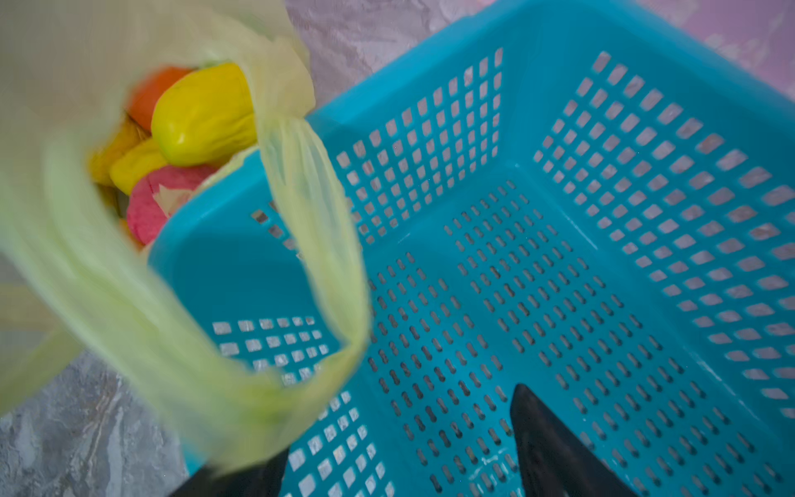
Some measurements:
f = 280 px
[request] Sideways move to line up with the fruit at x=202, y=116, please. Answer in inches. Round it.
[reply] About 5 inches left.
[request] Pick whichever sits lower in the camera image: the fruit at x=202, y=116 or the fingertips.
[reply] In the camera image, the fingertips appear lower than the fruit at x=202, y=116.
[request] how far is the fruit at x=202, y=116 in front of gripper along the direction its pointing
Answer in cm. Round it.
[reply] About 15 centimeters along the axis.
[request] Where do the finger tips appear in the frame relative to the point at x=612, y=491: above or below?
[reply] The finger tips appear above the point at x=612, y=491 in the frame.
